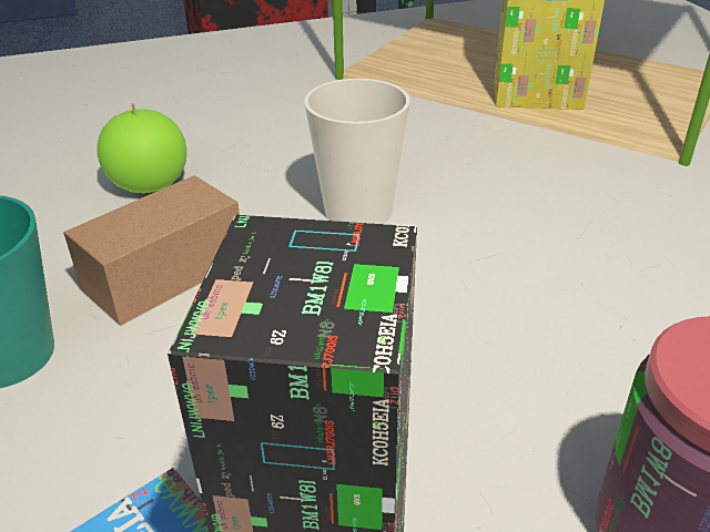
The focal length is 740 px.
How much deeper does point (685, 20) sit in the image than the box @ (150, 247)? Roughly 50.2 cm.
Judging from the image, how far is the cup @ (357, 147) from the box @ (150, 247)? Roughly 17.0 cm.
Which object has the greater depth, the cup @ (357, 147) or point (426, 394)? The cup @ (357, 147).
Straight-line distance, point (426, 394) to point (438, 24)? Roughly 66.8 cm.
